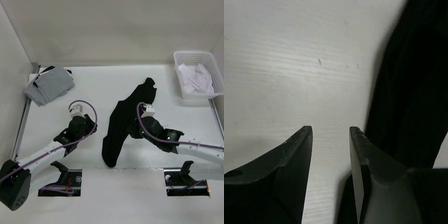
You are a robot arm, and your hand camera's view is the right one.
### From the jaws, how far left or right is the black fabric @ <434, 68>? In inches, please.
5.1 inches to the right.

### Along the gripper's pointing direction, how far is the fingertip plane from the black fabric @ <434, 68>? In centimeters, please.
13.6 centimeters.

